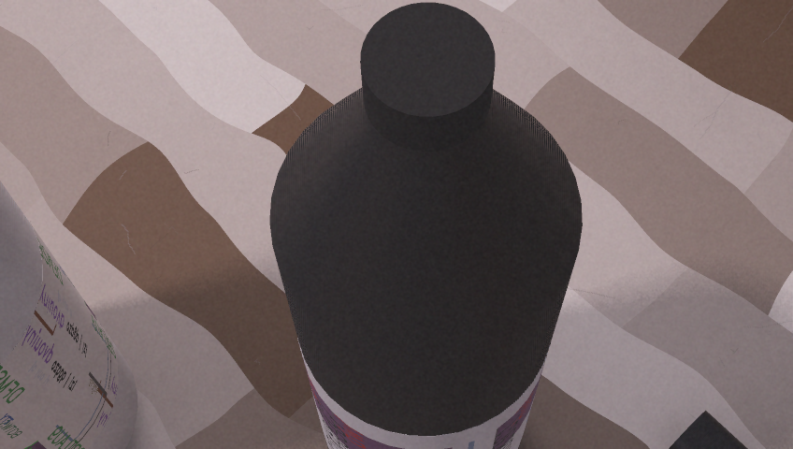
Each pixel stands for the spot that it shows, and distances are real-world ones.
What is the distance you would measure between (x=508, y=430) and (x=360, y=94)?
172 mm

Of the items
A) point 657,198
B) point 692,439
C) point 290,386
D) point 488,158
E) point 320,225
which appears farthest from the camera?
point 657,198

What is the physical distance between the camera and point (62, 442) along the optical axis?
479 mm

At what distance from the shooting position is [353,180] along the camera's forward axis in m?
0.292

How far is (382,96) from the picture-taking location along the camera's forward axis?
0.852 feet

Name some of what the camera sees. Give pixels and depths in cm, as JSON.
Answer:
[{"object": "bottle", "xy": [425, 243], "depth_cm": 29.3}]

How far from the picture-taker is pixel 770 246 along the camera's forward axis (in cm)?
58.1

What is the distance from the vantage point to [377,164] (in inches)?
11.17

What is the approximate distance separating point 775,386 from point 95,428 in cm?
30.7

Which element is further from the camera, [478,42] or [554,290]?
[554,290]

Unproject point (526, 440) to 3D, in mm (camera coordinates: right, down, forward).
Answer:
(59, 98, 543)

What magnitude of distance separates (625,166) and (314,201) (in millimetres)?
324

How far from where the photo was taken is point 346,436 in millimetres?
426

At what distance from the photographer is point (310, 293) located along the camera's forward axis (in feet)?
1.047

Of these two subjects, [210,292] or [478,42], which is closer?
[478,42]

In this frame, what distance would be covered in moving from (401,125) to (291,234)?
69 mm

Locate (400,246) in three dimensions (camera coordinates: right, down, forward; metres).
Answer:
(0.001, 0.005, 0.294)

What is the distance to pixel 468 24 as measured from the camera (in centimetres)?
26.7
